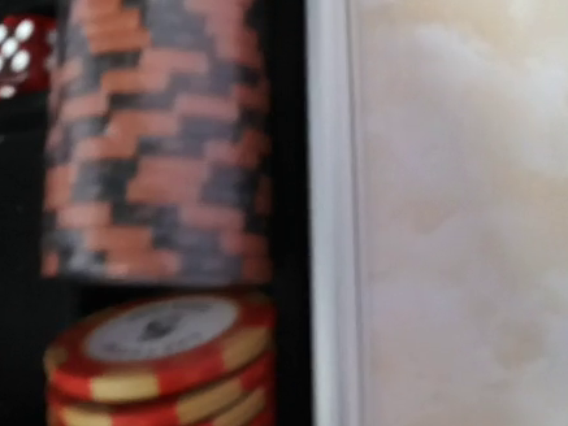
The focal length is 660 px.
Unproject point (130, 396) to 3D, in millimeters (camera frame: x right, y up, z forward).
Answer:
(-22, -26, 92)

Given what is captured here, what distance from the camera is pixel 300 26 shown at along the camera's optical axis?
0.105m

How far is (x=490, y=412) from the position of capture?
118mm

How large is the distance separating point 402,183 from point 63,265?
66mm

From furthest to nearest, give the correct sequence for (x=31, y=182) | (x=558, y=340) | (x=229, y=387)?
(x=31, y=182), (x=558, y=340), (x=229, y=387)

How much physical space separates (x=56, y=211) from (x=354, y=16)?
7.5 centimetres

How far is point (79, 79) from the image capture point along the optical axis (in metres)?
0.100

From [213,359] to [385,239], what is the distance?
48 millimetres

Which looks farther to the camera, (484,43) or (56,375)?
(484,43)

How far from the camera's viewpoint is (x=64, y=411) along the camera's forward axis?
0.094m

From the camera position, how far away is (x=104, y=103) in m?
0.098

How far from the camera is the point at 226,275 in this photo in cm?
9.7

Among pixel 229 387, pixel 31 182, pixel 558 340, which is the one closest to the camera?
pixel 229 387

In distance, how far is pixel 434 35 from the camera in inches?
5.20

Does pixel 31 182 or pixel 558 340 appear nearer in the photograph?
pixel 558 340

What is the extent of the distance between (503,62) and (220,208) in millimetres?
68

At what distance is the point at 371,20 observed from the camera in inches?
5.35

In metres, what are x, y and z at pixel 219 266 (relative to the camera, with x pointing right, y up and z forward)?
(-0.009, -0.008, 0.096)

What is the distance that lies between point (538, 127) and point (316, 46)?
0.164ft

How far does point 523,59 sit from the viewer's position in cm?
12.7

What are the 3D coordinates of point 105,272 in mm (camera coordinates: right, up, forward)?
(-25, -8, 93)

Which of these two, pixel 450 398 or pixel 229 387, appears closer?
pixel 229 387

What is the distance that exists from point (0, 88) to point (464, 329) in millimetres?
107
